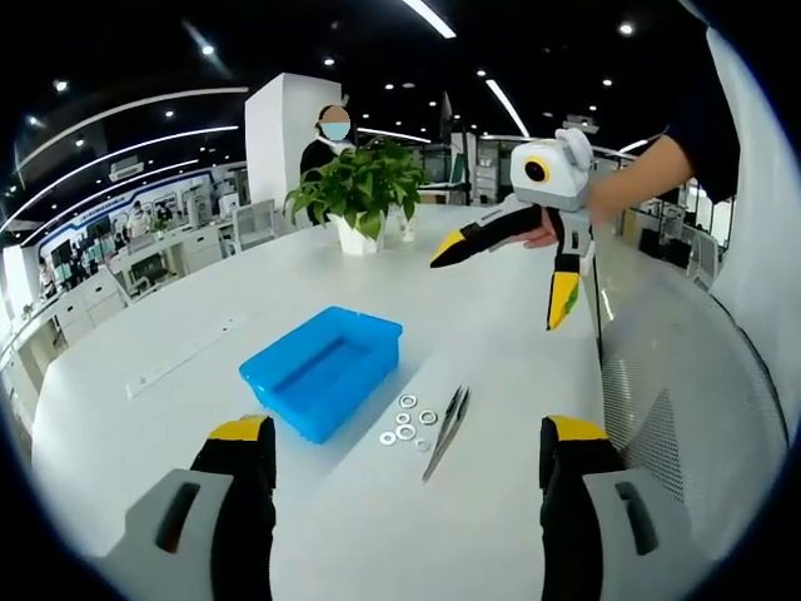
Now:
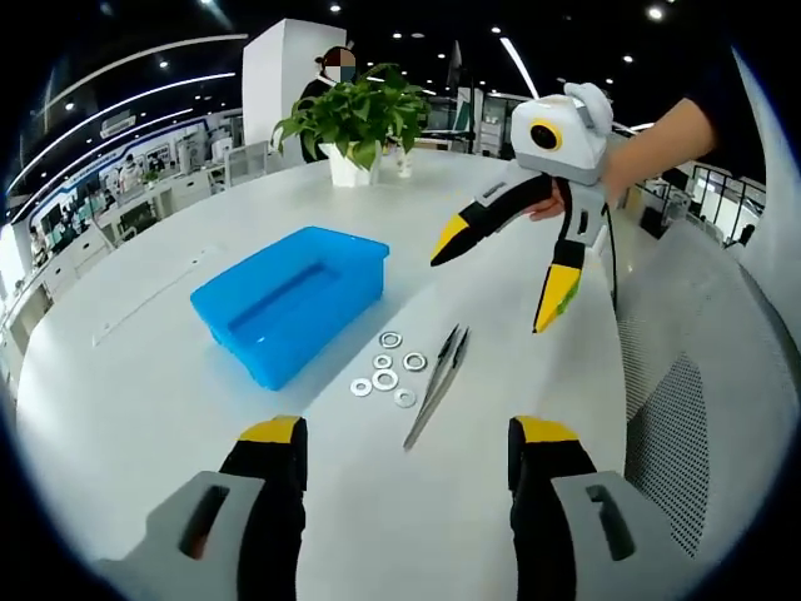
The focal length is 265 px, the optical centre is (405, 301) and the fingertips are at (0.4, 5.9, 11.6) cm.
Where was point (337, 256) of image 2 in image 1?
[358, 332]
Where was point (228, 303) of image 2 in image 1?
[272, 372]
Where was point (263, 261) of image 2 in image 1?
[297, 337]
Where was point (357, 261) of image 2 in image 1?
[376, 338]
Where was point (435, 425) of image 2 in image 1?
[446, 463]
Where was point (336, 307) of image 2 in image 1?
[363, 379]
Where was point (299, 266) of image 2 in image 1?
[327, 340]
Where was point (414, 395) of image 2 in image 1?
[429, 442]
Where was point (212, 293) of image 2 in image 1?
[258, 364]
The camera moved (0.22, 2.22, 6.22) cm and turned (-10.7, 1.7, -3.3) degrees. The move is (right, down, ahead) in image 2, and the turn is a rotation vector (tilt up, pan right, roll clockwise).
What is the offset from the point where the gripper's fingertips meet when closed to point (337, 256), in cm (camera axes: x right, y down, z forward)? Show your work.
Same point in image 1: (358, 332)
Lens distortion: too large to triangulate
Depth by eye: about 29.0 cm
Right of the camera: about -7.7 cm
Down from the camera: about -5.2 cm
From the fingertips = (right, down, depth) - fingertips = (-7.7, -5.2, 29.0) - (0.4, 5.9, 11.6) = (-8.1, -11.1, 17.4) cm
Is that point where the fingertips would close? no
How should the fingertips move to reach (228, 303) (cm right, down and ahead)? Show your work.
Same point in image 1: (272, 372)
Lens distortion: too large to triangulate
Depth by eye: about 22.1 cm
Right of the camera: about -17.6 cm
Down from the camera: about 0.2 cm
From the fingertips = (right, down, depth) - fingertips = (-17.6, 0.2, 22.1) - (0.4, 5.9, 11.6) = (-18.0, -5.7, 10.5) cm
Is that point where the fingertips would close? no
